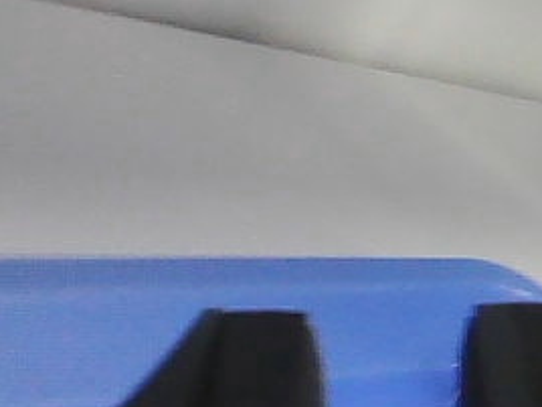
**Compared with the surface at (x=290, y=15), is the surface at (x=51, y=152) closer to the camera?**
Yes

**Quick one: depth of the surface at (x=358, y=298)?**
The camera is 12.6 inches from the surface at (x=358, y=298).

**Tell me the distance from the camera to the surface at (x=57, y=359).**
10.1 inches.

